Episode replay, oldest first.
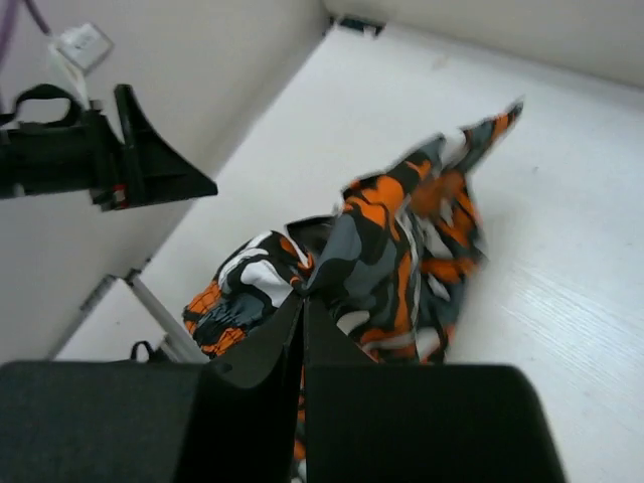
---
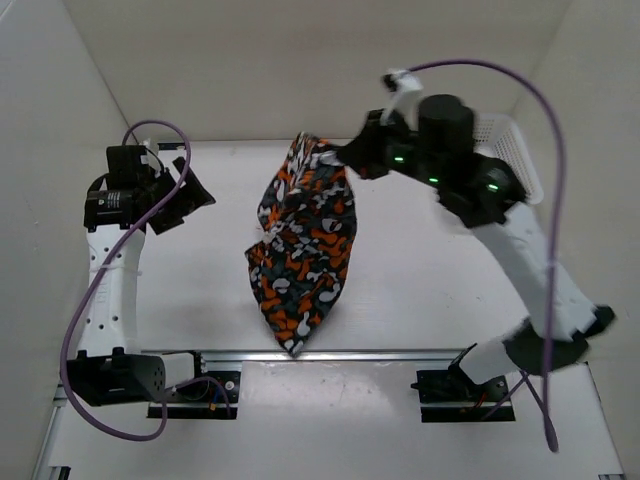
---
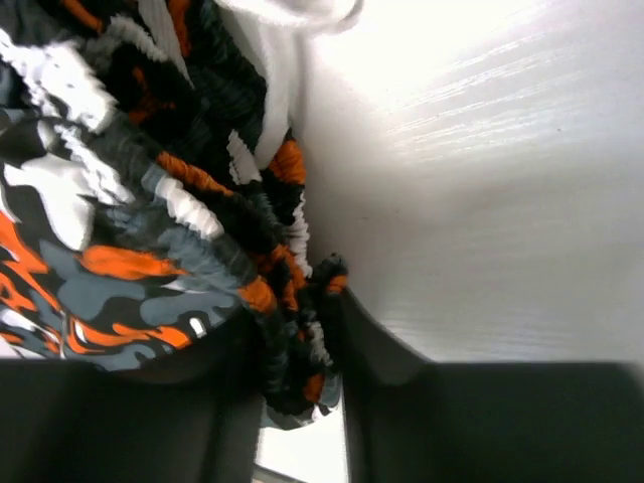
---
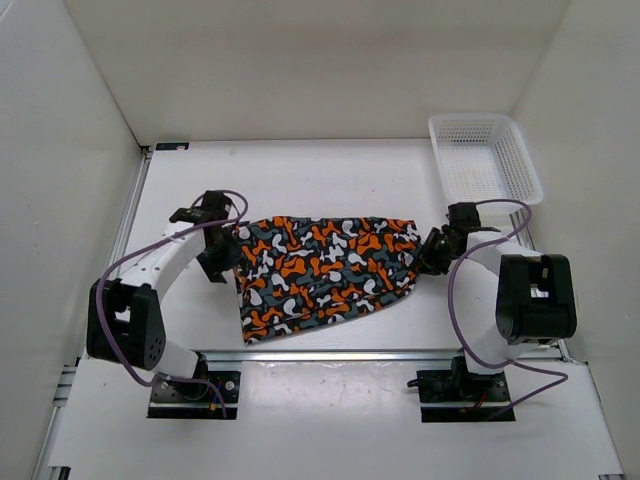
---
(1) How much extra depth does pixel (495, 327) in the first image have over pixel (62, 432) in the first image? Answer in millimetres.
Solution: 481
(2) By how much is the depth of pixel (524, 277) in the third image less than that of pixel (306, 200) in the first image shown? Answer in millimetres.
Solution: 582
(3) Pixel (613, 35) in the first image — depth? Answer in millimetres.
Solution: 503
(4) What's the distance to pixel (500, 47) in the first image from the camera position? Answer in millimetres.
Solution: 642
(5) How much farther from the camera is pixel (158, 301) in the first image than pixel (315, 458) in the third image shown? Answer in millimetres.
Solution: 470
